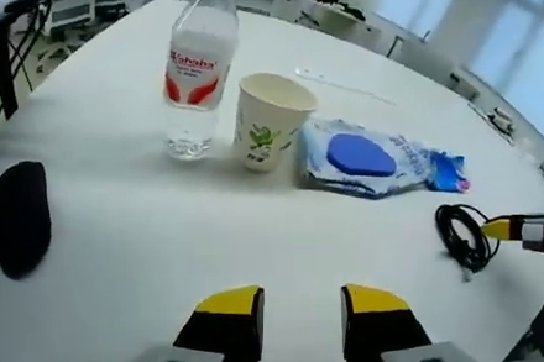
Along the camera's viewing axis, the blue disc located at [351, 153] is 330 millimeters out.
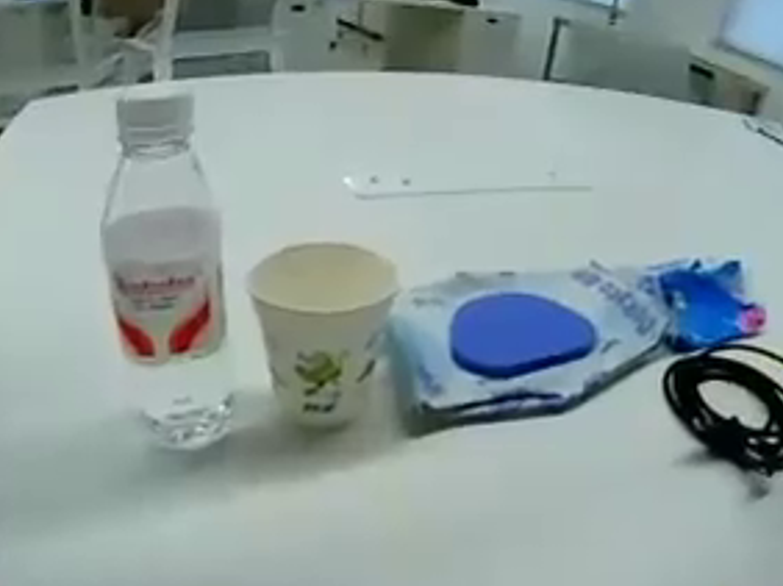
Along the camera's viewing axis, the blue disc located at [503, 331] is 388 millimeters out.
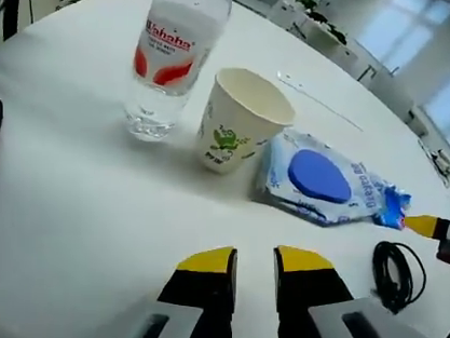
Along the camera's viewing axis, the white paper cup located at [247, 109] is 158 millimeters out.
